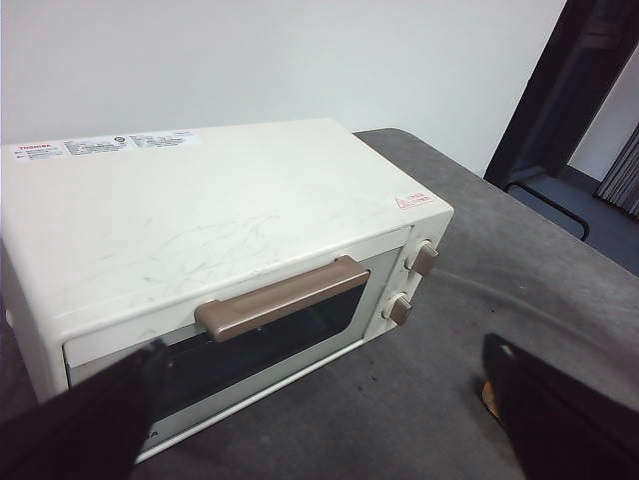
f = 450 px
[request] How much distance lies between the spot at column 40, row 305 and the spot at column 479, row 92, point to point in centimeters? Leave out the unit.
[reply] 136.6
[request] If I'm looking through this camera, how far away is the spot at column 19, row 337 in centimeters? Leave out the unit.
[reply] 38.1
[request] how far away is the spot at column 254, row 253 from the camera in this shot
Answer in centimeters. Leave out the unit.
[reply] 32.3
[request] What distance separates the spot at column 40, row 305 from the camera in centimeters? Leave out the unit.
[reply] 25.0
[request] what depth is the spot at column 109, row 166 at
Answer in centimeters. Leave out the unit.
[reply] 36.7
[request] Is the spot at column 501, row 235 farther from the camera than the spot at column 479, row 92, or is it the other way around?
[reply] spot at column 479, row 92
